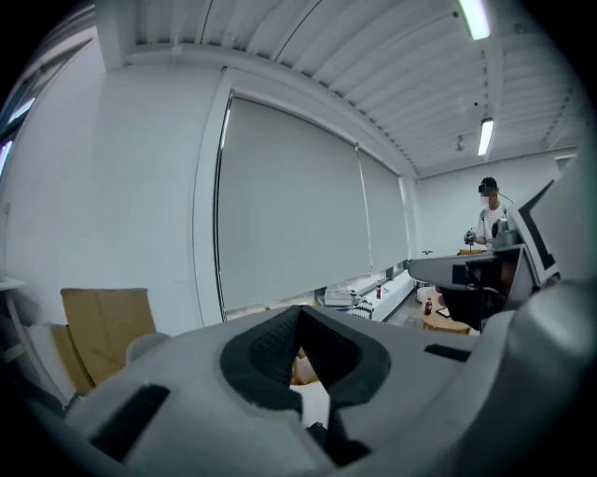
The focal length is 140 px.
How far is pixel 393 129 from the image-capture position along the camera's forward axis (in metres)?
1.551

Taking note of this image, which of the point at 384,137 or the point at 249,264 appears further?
the point at 384,137

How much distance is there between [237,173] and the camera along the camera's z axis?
35.34 inches

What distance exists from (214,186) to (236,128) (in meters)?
0.538

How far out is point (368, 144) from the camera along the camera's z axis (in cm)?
163.6

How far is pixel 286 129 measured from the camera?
43.53 inches

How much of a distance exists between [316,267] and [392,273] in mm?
1699

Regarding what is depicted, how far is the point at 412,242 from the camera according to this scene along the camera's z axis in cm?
241.7

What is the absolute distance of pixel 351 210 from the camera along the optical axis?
149.9 cm

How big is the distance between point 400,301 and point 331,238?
168.1 cm

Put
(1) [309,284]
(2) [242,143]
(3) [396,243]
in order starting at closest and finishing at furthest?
(2) [242,143] → (1) [309,284] → (3) [396,243]

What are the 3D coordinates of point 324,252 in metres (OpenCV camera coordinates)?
(0.237, 0.129, 1.270)

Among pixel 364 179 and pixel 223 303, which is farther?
pixel 364 179

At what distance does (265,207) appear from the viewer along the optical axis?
1002mm

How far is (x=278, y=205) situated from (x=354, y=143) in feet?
4.775

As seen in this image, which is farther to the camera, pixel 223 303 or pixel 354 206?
pixel 354 206

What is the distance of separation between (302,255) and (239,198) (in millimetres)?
654

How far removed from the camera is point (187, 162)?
57.6 centimetres

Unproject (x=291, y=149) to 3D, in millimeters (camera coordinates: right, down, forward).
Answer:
(-60, -798, 1128)

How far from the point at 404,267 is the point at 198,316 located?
3299 millimetres

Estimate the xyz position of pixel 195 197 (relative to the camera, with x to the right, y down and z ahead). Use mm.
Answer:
(-516, -211, 601)

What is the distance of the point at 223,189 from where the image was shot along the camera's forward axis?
851 millimetres

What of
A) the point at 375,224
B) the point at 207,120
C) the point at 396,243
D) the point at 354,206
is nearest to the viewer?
the point at 207,120
